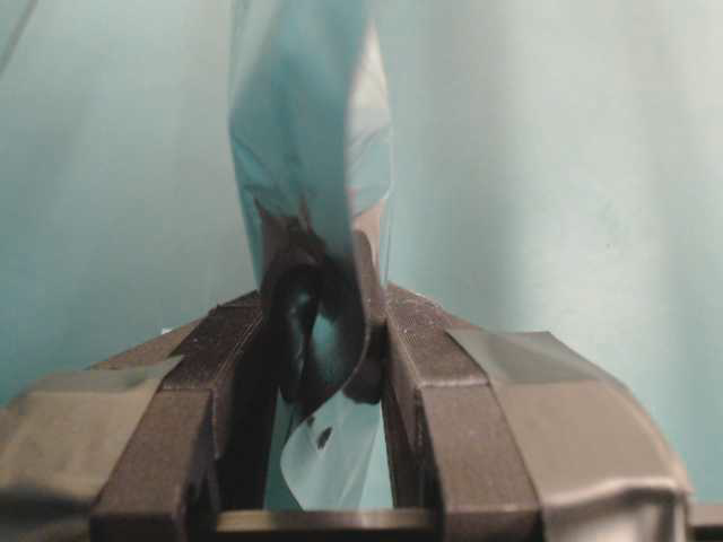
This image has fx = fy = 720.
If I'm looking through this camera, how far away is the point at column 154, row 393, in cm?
Maybe 8.7 centimeters.
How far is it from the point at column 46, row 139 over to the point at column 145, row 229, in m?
I get 0.043 meters.
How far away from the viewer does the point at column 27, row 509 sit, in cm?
6.9 centimeters, roughly.
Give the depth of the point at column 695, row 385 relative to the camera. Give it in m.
Roughly 0.182 meters from the viewpoint.
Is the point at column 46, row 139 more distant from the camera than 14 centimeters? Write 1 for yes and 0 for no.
1
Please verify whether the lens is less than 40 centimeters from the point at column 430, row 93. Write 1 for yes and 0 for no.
1
